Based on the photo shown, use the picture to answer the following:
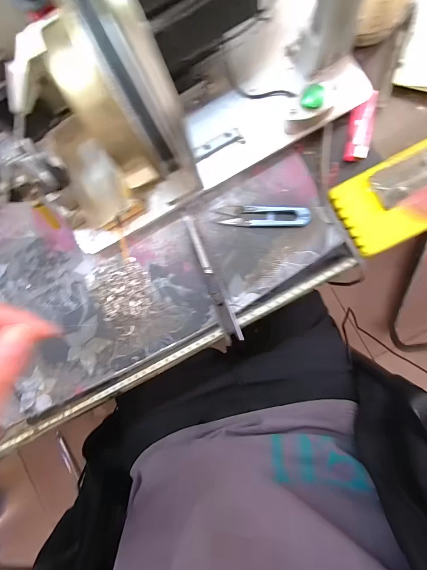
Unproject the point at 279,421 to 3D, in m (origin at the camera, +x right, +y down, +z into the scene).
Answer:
(0.091, 0.189, 0.422)

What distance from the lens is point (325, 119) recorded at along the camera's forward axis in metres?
0.323

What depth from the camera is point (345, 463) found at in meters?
0.370

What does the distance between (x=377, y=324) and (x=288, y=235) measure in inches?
30.96

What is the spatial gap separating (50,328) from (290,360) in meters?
0.350

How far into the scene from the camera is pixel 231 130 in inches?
12.91

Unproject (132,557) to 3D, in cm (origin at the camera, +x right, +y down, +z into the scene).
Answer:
(-8.8, 29.5, 33.2)

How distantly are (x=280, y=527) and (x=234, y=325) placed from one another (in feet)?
0.632

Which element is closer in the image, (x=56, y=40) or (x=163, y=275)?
(x=56, y=40)

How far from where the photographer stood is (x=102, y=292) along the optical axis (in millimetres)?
354

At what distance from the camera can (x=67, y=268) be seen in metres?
0.370

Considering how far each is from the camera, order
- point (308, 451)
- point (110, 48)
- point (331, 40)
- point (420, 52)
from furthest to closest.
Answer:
point (308, 451)
point (420, 52)
point (331, 40)
point (110, 48)

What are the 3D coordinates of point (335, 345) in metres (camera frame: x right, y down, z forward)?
(0.178, 0.089, 0.445)

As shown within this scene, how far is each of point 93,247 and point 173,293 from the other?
0.104 metres

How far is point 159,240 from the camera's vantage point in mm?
359

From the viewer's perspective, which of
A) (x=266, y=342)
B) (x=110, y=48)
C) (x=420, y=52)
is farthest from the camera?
(x=266, y=342)

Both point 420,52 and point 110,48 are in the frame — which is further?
point 420,52

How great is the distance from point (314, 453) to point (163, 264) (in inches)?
11.93

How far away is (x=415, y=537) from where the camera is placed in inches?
9.10

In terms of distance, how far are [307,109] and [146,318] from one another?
27.5 centimetres

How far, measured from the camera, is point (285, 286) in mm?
342

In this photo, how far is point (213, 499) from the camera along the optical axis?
12.94 inches

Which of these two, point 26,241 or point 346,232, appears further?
point 26,241
